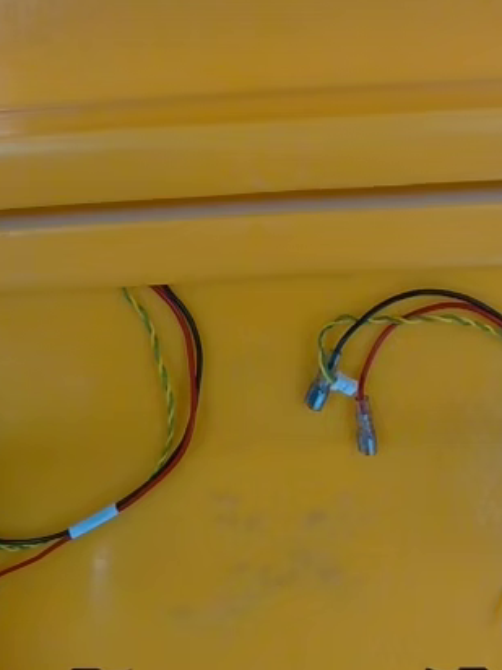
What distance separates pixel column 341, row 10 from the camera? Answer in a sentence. From the lens, pixel column 341, row 10 is about 188 mm away.
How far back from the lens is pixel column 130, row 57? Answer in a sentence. The distance between the camera and pixel column 130, row 57 comes out to 195 mm.
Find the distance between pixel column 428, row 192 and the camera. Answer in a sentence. In this image, the depth of pixel column 428, row 192 is roughly 145 mm.
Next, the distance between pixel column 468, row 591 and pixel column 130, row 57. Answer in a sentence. In the real scene, pixel column 468, row 591 and pixel column 130, row 57 are separated by 237 mm, point to point.
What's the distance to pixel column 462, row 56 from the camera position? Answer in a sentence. The camera sees pixel column 462, row 56 at a depth of 191 mm.
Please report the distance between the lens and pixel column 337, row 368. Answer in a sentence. Pixel column 337, row 368 sits 225 mm from the camera.
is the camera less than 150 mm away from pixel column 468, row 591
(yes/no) no
